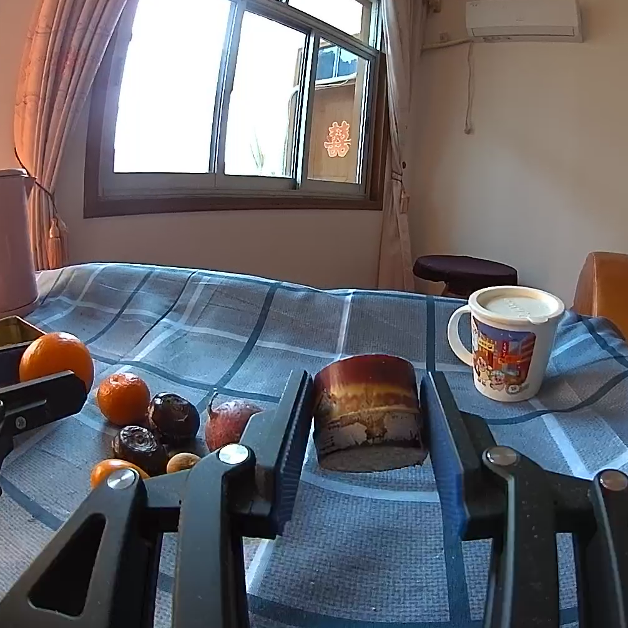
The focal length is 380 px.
Set the gripper width for the brown cylindrical tin: how wide is it? No need to be exact.
32 mm
Order the lidded picture mug and the reddish fruit by distance to the camera: which is closest?
the reddish fruit
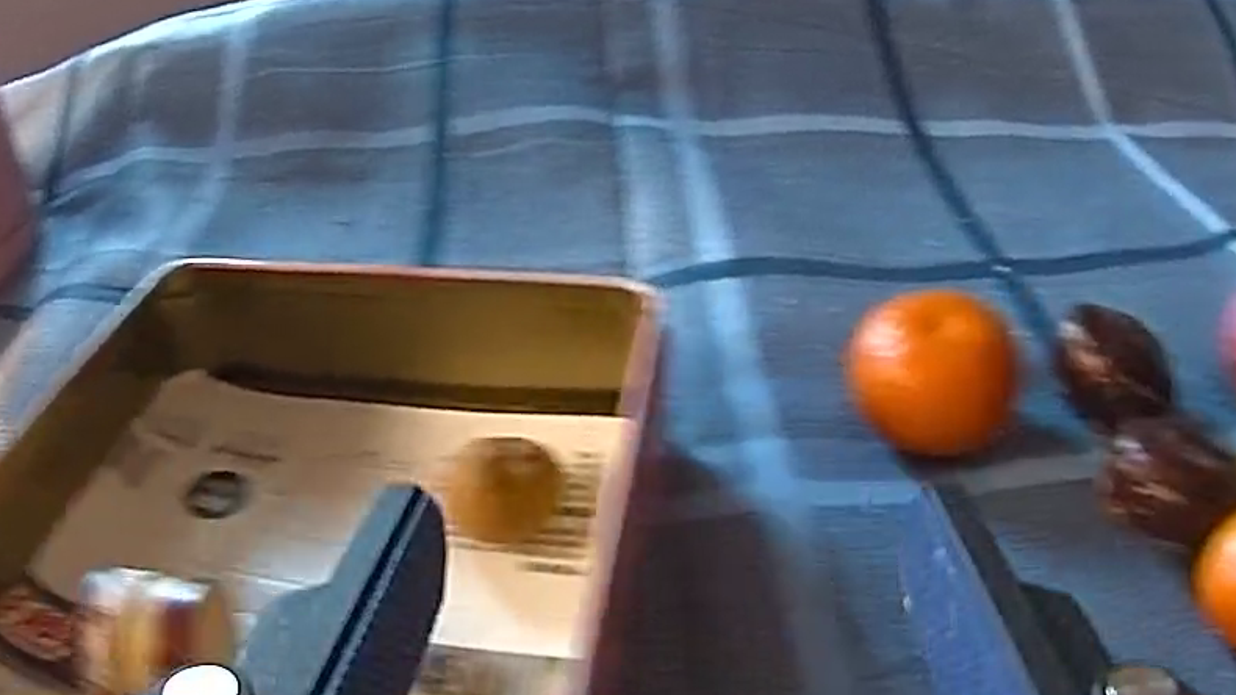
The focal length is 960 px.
Set the gripper width for the small brown fruit: how wide is it? No need to be exact.
31 mm
Order the pink tin tray and the small brown fruit by distance to the camera: which is closest?
the pink tin tray
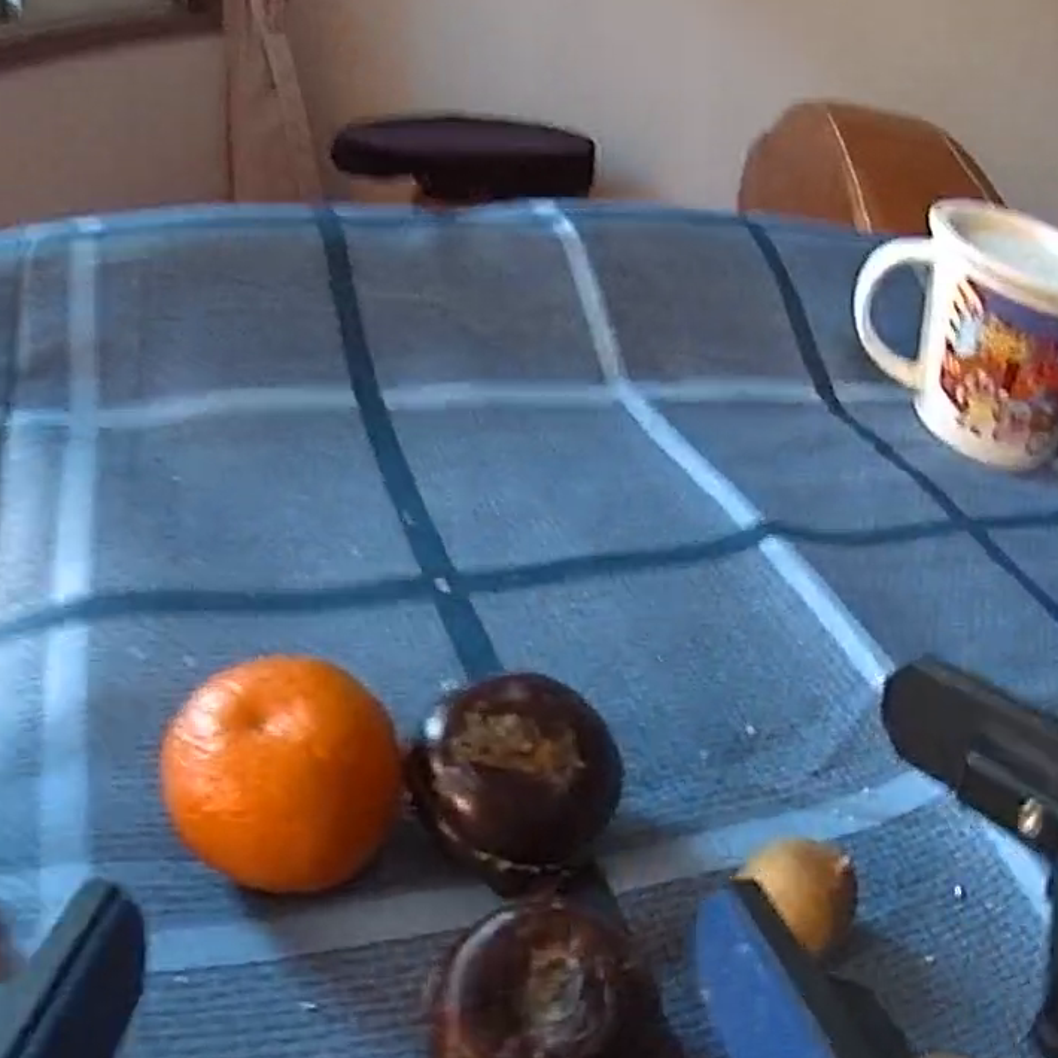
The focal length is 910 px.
Set the gripper width for the dark round fruit at (x=514, y=778): how wide is it? No need to be exact.
41 mm
